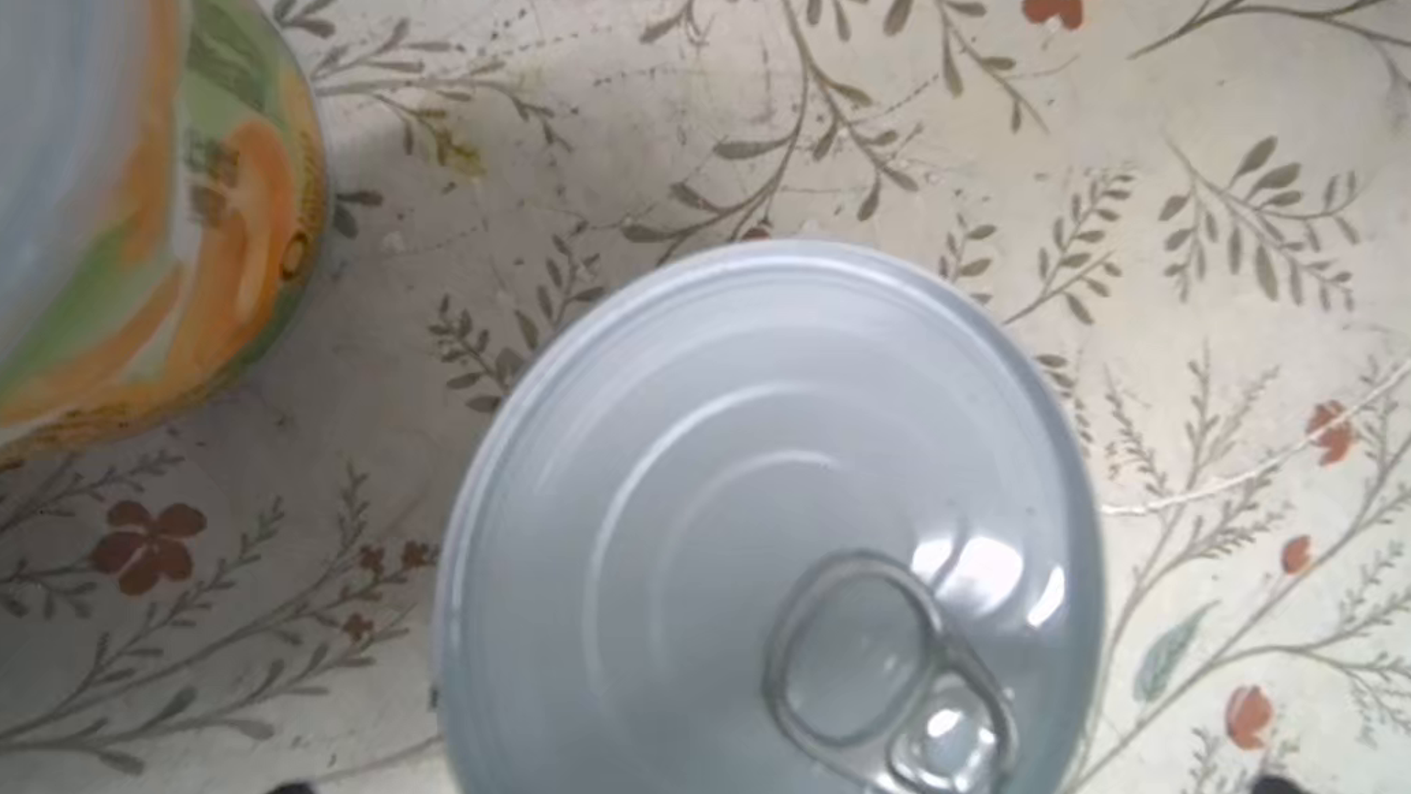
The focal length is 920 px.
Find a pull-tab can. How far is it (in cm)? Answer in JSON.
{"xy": [769, 569], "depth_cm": 10.0}
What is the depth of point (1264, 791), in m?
0.091
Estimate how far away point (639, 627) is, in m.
0.096
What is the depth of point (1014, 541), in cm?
10.8
